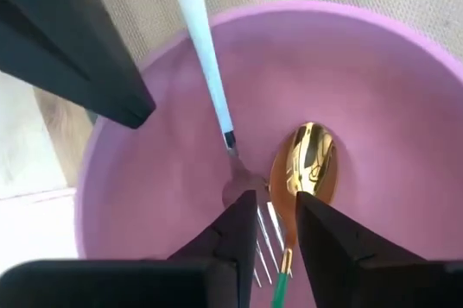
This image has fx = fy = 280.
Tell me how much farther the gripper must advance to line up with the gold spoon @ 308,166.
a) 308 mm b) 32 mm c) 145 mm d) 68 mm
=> b
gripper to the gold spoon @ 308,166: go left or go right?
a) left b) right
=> b
